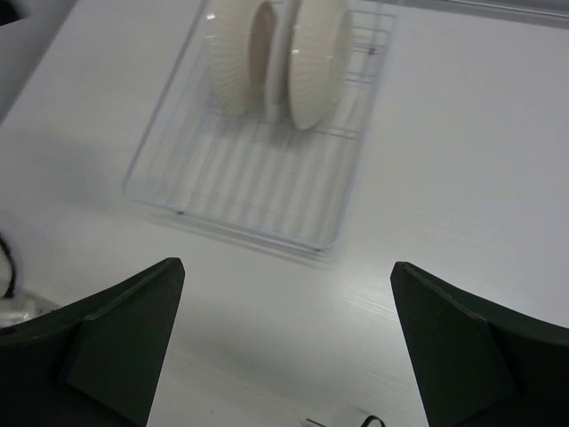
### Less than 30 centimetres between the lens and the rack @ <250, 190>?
nope

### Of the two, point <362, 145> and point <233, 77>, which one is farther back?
point <362, 145>

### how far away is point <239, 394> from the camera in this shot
approximately 48.1 centimetres

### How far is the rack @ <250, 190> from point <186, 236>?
approximately 12.6 centimetres

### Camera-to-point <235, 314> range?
approximately 51.4 centimetres

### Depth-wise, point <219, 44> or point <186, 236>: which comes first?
point <219, 44>

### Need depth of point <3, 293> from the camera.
approximately 57.0 centimetres

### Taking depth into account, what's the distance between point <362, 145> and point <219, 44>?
approximately 26.0 centimetres

